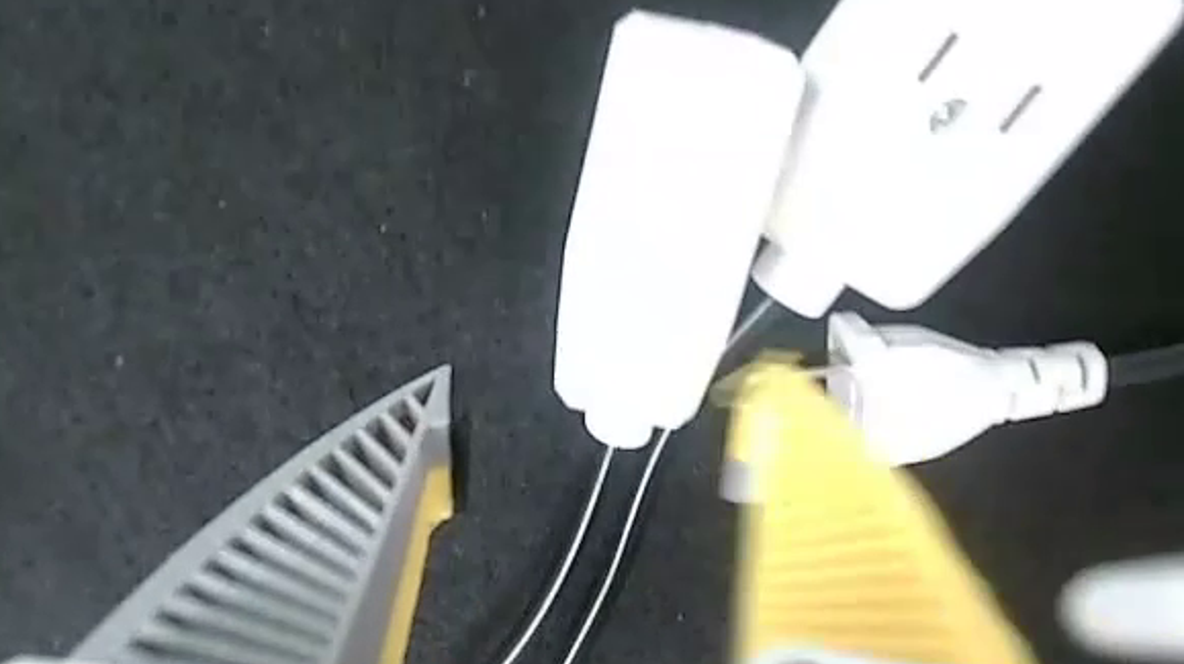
1. If I put my fingers on the left side of the outlet block @ (960, 84), from the camera's view, are they between the outlet block @ (960, 84) and the narrow white block @ (673, 225)?
yes
2. Does nudging the narrow white block @ (673, 225) toward the right edge of the picture mean closing in on the outlet block @ (960, 84) sideways?
yes
3. Rotating the picture 90 degrees counterclockwise, which would sit farther right, the outlet block @ (960, 84) or the narrow white block @ (673, 225)?
the narrow white block
